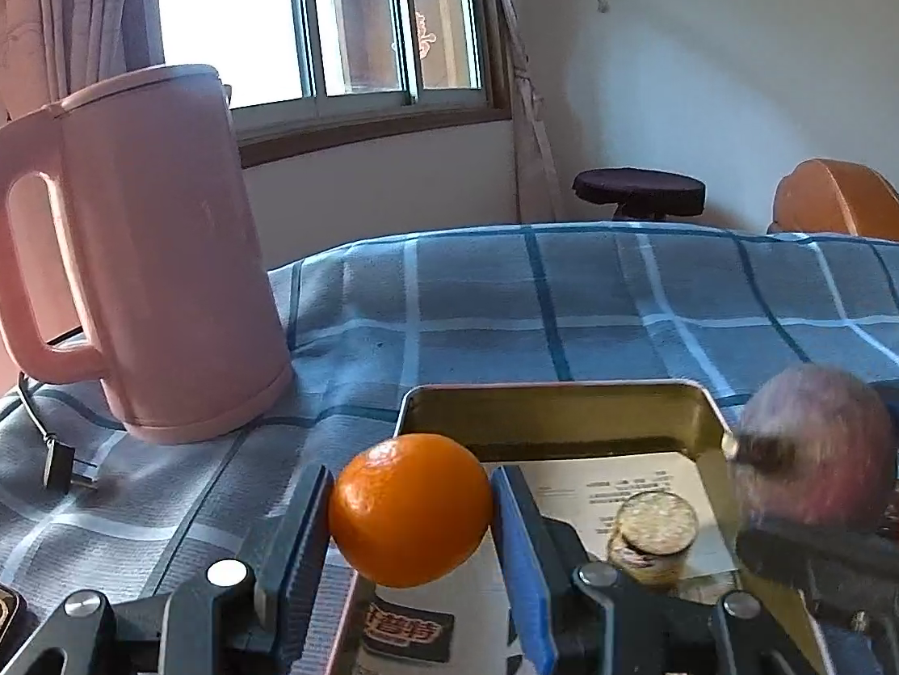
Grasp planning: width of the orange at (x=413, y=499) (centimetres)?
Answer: 3.7 centimeters
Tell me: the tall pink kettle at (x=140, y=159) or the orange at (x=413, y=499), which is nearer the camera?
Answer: the orange
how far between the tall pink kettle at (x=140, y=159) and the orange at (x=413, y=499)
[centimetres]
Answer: 23.8 centimeters
